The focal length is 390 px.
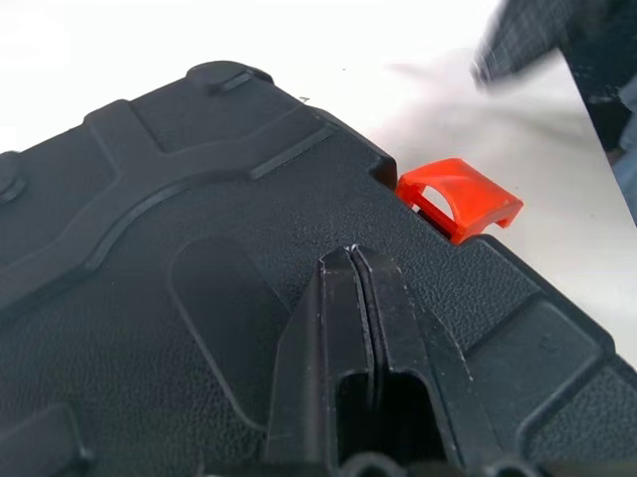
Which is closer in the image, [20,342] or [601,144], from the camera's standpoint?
[20,342]

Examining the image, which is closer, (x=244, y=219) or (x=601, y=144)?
(x=244, y=219)

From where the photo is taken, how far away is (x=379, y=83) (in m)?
0.234

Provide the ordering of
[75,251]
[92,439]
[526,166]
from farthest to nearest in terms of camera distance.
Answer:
[526,166], [75,251], [92,439]

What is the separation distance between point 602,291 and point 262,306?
13.4cm

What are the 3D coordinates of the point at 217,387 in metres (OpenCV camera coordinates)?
(-0.022, 0.032, 0.086)

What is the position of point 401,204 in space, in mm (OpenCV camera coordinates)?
(25, -11, 119)

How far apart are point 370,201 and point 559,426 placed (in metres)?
0.073

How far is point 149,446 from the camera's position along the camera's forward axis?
8.3 cm

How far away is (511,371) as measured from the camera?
3.55 inches

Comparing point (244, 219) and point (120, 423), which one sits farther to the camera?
point (244, 219)

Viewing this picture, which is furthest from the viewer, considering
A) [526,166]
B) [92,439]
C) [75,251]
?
[526,166]

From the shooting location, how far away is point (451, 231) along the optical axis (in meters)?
0.109

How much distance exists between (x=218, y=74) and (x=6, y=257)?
0.338 ft

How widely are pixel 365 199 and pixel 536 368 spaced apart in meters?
0.063

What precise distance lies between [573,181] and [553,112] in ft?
0.171

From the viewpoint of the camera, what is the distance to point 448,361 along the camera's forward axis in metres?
0.062

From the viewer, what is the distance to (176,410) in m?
0.086

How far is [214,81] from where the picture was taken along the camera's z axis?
6.32 inches

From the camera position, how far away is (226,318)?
0.096 meters

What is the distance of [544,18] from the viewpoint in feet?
0.403

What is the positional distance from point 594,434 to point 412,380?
0.053m

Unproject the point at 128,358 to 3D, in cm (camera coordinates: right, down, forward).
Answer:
(-4.7, 2.9, 9.6)
